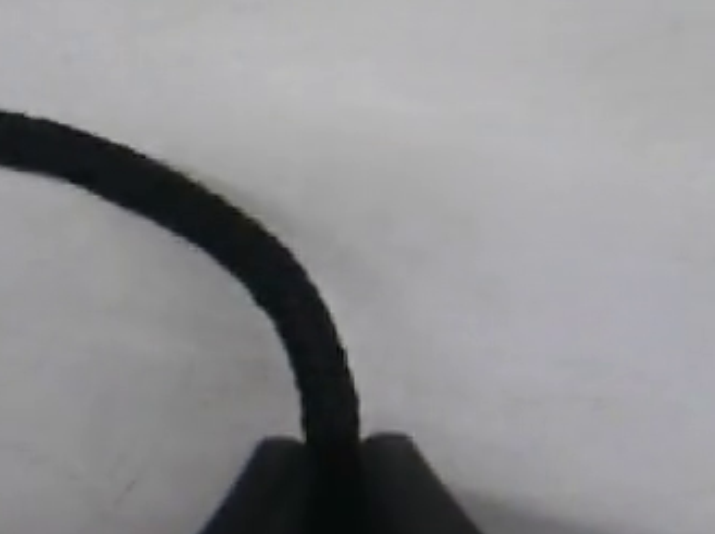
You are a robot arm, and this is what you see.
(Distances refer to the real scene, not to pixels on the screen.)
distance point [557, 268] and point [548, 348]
0.5 in
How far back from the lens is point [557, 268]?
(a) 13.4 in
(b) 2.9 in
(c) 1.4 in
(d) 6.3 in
d
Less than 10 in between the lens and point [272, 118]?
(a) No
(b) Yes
b
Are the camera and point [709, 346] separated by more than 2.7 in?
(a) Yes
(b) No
a
